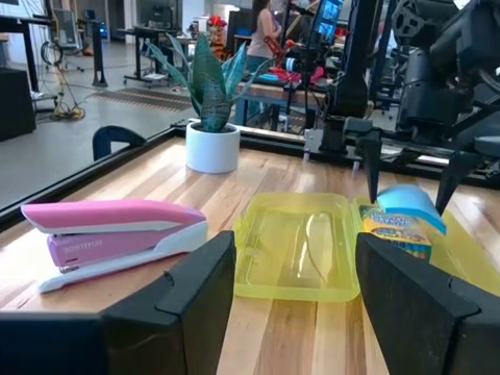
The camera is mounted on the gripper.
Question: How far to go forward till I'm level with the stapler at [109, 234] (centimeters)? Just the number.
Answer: 18.8

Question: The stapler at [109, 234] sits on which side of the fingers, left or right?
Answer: left

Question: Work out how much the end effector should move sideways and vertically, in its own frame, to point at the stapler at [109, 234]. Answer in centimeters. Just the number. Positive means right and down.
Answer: [-16.4, 9.3]

